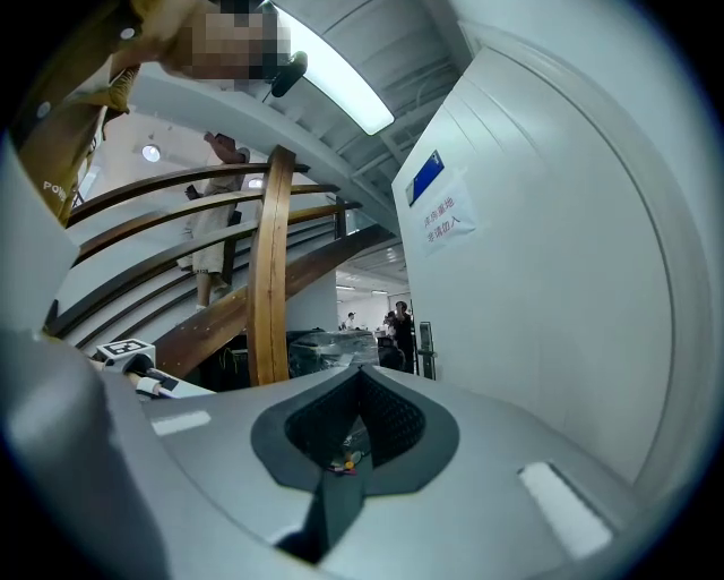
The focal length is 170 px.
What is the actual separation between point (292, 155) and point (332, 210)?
47.7 centimetres

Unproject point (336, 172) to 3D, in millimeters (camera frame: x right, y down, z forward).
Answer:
(-208, -905, 1197)

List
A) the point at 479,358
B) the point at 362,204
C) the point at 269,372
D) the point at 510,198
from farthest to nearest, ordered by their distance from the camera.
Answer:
the point at 362,204, the point at 269,372, the point at 479,358, the point at 510,198

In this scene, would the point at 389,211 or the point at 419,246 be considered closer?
the point at 419,246

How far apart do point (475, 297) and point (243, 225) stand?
1026mm

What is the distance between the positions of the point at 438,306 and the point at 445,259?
188 millimetres

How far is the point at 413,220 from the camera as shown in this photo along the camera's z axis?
78.6 centimetres

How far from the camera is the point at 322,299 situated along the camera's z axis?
103.77 inches

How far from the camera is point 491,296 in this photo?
426mm

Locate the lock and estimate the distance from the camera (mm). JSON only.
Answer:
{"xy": [425, 347], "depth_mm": 717}

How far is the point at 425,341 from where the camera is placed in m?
0.725

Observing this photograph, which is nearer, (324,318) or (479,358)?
(479,358)

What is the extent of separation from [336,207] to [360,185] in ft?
1.126

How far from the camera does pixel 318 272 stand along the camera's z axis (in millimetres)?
1125

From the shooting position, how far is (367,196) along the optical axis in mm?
1515

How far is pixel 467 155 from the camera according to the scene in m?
0.432

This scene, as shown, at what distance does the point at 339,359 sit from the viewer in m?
1.165

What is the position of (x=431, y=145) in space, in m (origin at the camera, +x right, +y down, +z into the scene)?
(0.295, -0.610, 0.582)
